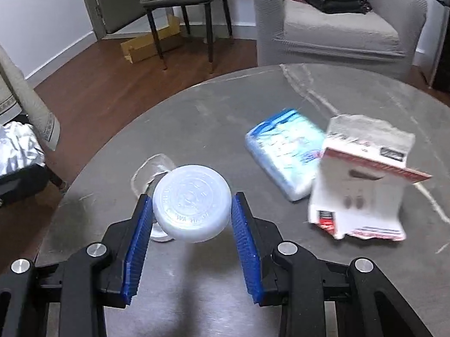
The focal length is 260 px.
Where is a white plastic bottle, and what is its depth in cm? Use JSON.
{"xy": [192, 207], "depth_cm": 11.9}
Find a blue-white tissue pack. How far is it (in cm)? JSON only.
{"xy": [286, 158], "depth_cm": 18.9}
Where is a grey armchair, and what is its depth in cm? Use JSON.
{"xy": [341, 31], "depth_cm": 79.3}
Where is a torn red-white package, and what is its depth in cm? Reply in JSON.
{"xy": [361, 190], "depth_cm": 15.8}
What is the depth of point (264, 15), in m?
0.85
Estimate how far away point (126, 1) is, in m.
2.35
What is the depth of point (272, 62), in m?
0.98
